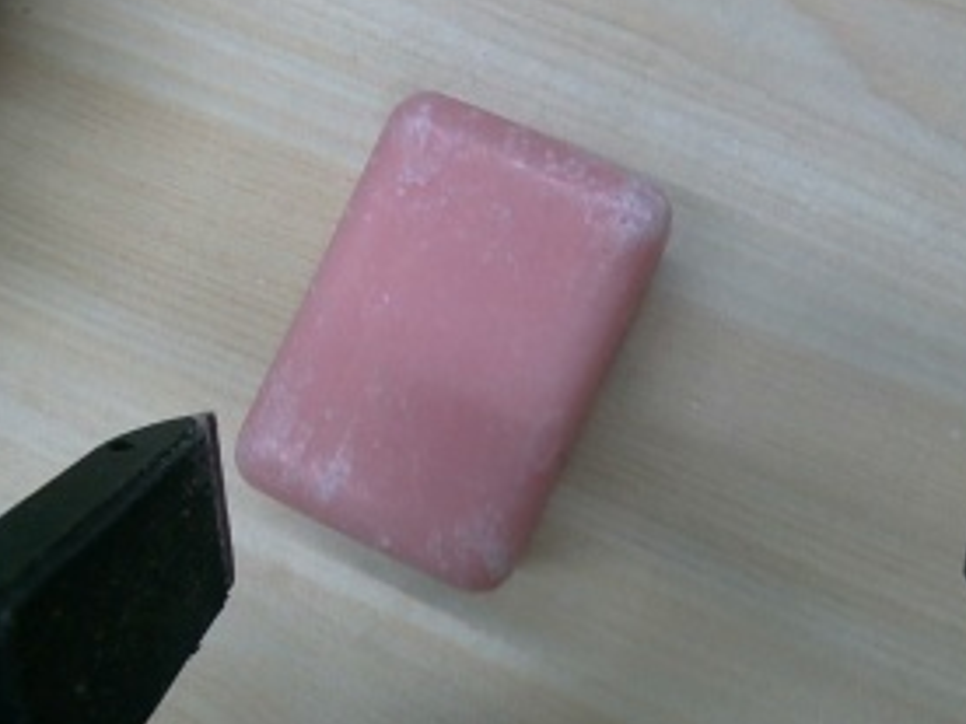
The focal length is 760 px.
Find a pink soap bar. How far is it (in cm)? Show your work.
Position in the image: (481, 285)
Edges: (360, 537), (547, 137)
Span in the image = sqrt((547 - 360)**2 + (537 - 137)**2) = 442 px
Real span ~ 7.4 cm
Distance from the camera = focal length * real span / span in the image = 760 * 7.4 / 442 = 12.7 cm
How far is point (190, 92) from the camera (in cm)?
16.5
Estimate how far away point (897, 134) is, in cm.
15.1
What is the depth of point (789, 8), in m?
0.154
